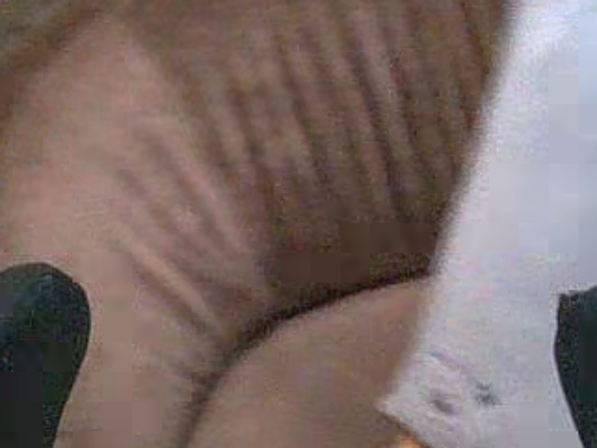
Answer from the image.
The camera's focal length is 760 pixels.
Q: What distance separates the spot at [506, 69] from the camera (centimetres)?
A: Approximately 50.5 cm
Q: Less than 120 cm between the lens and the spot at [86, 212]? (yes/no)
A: Yes
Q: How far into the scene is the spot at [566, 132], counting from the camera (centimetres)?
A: Approximately 46.6 cm
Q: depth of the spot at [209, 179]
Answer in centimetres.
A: Approximately 69.2 cm
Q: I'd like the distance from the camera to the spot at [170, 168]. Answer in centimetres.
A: Approximately 66.9 cm
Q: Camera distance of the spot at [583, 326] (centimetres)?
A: Approximately 9.6 cm
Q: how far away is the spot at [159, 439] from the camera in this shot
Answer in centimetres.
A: Approximately 63.8 cm
